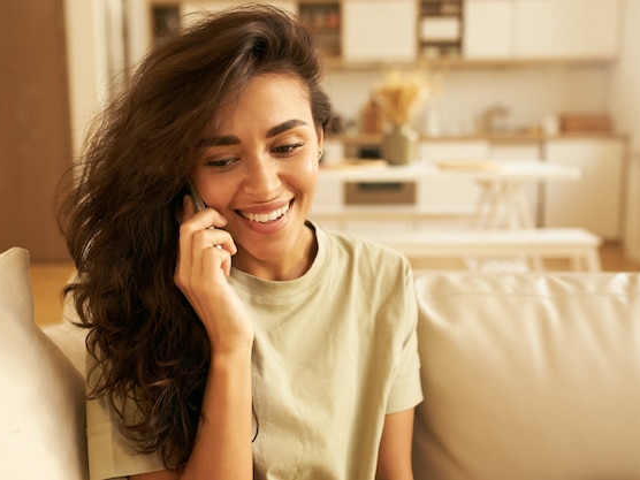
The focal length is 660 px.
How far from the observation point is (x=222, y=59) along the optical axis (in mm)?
900

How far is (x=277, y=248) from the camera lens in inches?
39.7

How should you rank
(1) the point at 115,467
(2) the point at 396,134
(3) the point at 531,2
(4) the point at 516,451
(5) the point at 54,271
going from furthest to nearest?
(3) the point at 531,2
(5) the point at 54,271
(2) the point at 396,134
(4) the point at 516,451
(1) the point at 115,467

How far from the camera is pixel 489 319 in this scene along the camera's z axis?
1.15 meters

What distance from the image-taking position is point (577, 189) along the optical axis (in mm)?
6052

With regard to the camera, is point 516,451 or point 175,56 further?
point 516,451

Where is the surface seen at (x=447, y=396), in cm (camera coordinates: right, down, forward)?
(21, 26, 112)

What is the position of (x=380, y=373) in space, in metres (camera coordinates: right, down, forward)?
(0.10, 0.21, 1.05)

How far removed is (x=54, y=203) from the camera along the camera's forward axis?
106 cm

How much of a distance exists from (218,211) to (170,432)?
12.5 inches

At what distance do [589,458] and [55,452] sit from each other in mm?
813

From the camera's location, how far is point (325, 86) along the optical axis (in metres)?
1.23

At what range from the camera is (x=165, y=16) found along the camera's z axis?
6.45 meters

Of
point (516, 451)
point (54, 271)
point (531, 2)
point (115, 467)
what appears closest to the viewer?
point (115, 467)

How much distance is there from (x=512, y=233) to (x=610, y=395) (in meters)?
2.68

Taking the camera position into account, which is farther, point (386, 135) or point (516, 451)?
point (386, 135)

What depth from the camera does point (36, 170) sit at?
528cm

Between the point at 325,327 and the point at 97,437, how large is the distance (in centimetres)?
37

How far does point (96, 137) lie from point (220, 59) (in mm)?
258

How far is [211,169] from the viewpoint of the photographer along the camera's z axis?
939mm

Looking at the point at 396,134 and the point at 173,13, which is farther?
the point at 173,13

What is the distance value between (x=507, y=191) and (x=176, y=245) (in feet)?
12.1

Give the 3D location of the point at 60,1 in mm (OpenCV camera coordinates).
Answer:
(-2014, -1849, 5116)
